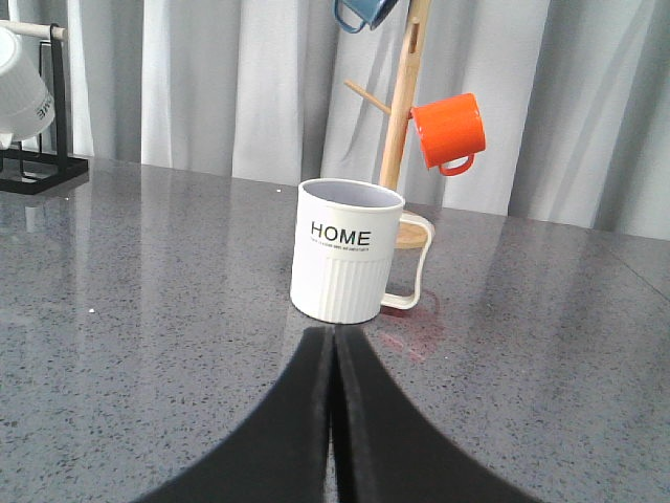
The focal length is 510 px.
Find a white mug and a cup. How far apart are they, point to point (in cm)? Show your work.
White mug: pixel (348, 219), depth ≈ 36.4 cm
Cup: pixel (450, 128), depth ≈ 55.2 cm
Offset in the image plane ≈ 15.6 cm
Depth offset = 55.2 - 36.4 = 18.8 cm
Straight-line distance = √(offset in the image plane² + depth offset²) = √(15.6² + 18.8²) = 24.4 cm
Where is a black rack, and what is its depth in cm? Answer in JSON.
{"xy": [31, 173], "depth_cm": 62.2}
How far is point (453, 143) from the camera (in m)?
0.556
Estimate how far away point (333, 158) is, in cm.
76.5
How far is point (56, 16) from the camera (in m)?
0.738
